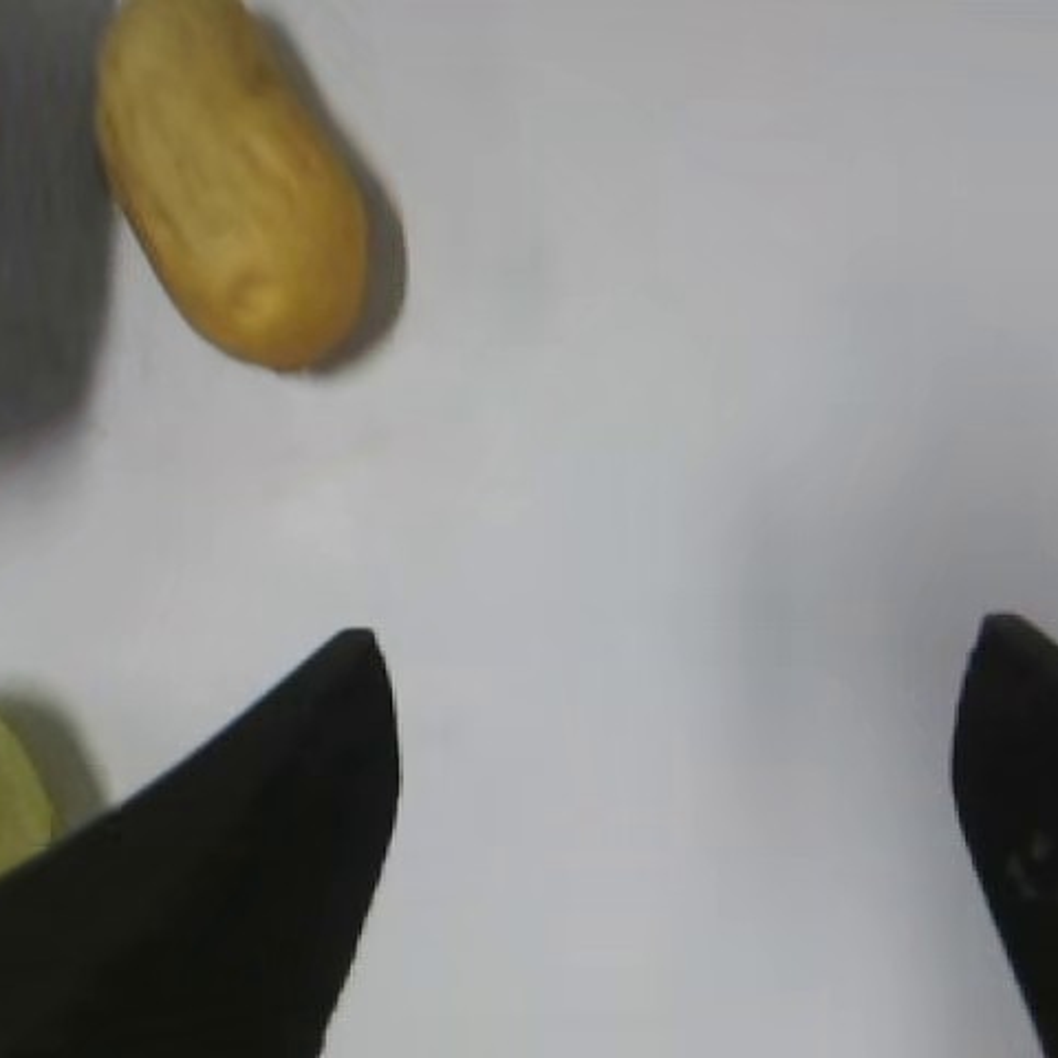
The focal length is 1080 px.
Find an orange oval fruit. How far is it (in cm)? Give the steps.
Position in the image: (230, 186)
Edge pixels: (135, 234), (321, 128)
Apparent size = √((321 − 135)² + (234 − 128)²) = 214 px
Physical size ≈ 6.1 cm
Distance = focal length × physical size / apparent size = 1080 × 6.1 / 214 = 30.8 cm
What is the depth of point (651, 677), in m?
0.366
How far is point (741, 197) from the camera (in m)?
0.364
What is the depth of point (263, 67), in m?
0.323
